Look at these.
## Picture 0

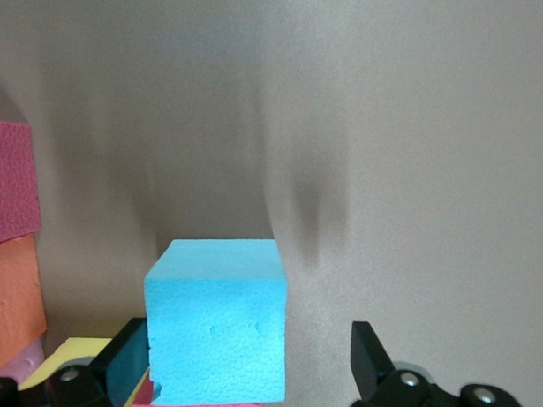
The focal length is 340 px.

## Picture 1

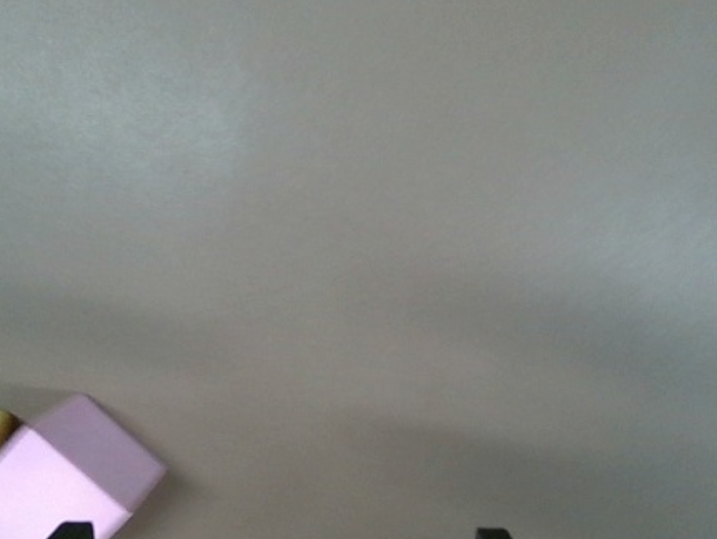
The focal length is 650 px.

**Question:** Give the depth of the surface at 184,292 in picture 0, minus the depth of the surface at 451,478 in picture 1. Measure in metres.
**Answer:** -0.218 m

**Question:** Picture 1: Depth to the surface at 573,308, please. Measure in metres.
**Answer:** 0.344 m

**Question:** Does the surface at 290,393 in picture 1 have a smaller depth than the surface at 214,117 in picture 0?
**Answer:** nope

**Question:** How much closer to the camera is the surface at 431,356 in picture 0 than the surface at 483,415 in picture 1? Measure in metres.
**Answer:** 0.136 m

